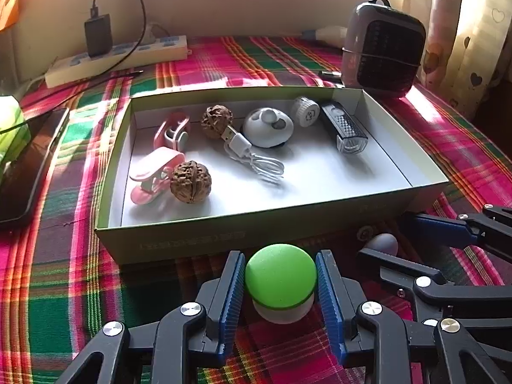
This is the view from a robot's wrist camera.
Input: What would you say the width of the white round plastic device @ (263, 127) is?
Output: approx. 4.3 cm
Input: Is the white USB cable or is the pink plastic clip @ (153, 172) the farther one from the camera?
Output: the white USB cable
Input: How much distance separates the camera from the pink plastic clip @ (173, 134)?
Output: approx. 20.1 cm
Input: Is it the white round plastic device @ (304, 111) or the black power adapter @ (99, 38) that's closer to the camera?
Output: the white round plastic device
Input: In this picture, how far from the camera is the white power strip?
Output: approx. 29.2 cm
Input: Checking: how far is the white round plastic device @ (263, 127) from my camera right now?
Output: approx. 21.8 cm
